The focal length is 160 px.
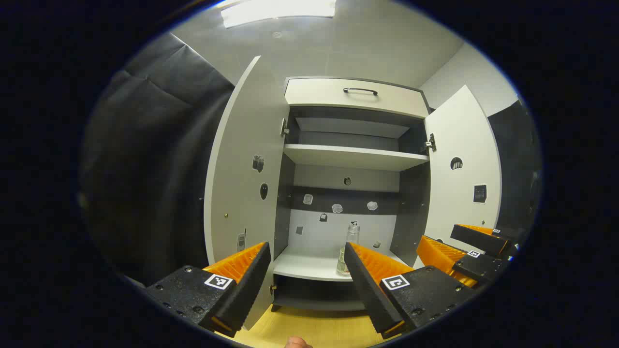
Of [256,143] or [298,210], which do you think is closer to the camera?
[256,143]

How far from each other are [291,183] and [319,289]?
53.7 centimetres

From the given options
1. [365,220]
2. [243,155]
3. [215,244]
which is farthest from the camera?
[365,220]

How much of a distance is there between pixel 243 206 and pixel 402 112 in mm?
528

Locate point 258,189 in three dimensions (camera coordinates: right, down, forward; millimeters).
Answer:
(-99, 29, 290)

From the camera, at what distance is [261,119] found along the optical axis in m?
0.273

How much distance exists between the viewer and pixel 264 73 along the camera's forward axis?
0.239 meters

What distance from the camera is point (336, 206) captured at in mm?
634

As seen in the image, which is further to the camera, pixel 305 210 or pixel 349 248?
pixel 305 210

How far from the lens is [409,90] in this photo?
40.4cm

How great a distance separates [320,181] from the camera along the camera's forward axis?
0.655 metres

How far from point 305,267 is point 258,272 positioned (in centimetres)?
45.2

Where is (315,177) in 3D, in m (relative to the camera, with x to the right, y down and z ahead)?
(0.027, 0.004, 0.660)

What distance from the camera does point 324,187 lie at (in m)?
0.651

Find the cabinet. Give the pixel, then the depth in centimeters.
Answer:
(355, 96), 42.0 centimeters

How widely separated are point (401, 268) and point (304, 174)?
596mm

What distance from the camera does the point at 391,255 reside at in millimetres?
508

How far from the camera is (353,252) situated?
0.123m
